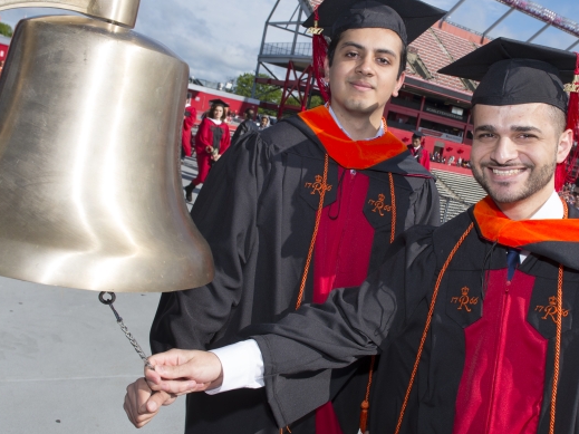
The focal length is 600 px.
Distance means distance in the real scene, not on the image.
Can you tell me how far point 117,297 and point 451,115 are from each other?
28842 mm

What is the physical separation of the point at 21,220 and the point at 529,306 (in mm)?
1161

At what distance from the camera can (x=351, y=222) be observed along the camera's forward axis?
1.92 m

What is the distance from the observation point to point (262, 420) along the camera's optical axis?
179 cm

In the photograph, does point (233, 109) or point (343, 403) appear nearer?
point (343, 403)

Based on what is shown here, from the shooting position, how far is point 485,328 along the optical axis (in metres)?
1.48

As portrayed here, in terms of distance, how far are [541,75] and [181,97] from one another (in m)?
1.08

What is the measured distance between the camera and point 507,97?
1.56m

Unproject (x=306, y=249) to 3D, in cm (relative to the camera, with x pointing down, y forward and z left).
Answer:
(10, 186, -5)

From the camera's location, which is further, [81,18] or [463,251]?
[463,251]

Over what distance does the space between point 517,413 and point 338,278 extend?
2.25 feet

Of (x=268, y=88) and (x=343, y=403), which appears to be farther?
(x=268, y=88)

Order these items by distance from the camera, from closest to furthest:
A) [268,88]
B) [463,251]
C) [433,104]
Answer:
[463,251], [433,104], [268,88]

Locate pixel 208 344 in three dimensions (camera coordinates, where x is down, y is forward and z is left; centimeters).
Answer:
(37, 181, 24)

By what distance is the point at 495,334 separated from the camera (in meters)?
1.46

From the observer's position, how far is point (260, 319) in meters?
1.84

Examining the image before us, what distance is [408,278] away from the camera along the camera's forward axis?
5.34 ft

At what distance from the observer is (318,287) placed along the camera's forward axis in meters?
1.85

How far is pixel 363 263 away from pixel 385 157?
0.37 meters

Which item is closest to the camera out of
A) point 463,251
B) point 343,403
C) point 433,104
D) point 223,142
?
point 463,251

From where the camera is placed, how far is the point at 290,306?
1845mm

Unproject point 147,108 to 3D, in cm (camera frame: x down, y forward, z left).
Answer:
(-17, 95, 22)

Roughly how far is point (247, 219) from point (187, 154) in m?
8.54
